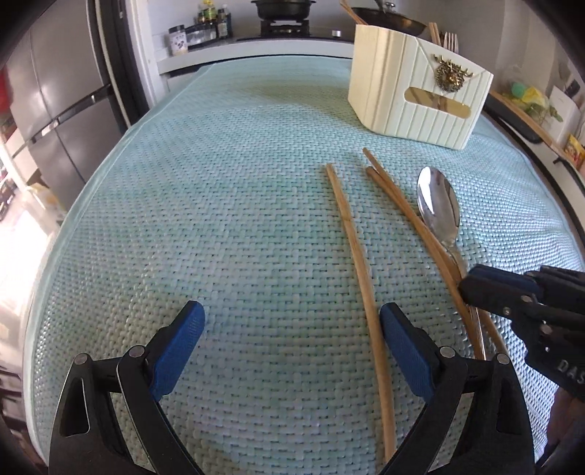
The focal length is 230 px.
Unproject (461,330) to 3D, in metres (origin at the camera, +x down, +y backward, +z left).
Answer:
(0.055, -0.102, -0.106)

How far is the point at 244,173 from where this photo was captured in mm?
180

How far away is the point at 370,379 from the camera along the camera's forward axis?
0.306 ft

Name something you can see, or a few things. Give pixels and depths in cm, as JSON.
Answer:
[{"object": "light-green woven mat", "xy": [219, 219], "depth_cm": 15.2}, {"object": "holder", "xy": [416, 91], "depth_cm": 16.8}, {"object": "steel spoon", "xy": [438, 204], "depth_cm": 14.0}]

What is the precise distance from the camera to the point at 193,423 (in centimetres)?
7.8

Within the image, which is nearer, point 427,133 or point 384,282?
point 384,282

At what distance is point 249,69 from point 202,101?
0.206 m

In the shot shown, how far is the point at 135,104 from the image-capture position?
1.631ft

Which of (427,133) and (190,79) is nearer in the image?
(427,133)

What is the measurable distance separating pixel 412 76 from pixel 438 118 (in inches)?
2.47

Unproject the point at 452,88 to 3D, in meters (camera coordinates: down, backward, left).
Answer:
(-0.162, -0.149, -0.170)

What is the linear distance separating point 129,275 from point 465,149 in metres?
0.404

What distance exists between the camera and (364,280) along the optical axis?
0.407 ft

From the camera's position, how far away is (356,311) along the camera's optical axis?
0.379ft

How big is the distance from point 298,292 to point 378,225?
0.241ft

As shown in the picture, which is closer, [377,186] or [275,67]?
[377,186]

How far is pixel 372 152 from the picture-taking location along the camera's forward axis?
0.199 m

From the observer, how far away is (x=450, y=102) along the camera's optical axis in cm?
16.8
